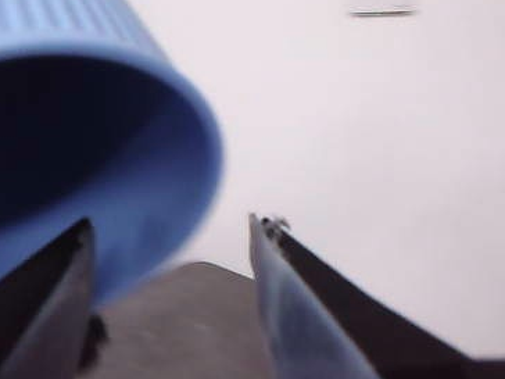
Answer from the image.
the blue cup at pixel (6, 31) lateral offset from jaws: Left 2.9 cm
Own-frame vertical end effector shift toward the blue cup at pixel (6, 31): Up
